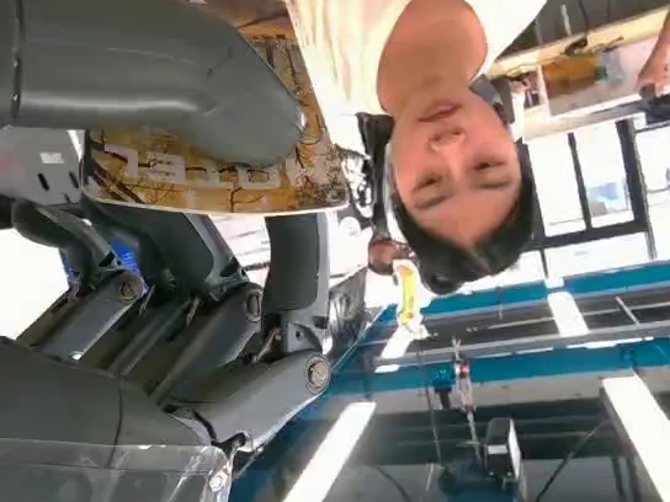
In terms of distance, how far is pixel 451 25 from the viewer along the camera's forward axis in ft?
2.296

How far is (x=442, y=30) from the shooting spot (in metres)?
0.698

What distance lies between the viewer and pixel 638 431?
2725mm

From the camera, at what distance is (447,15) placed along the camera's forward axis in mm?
699

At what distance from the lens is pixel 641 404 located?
2.959 metres

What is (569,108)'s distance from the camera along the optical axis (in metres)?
2.648
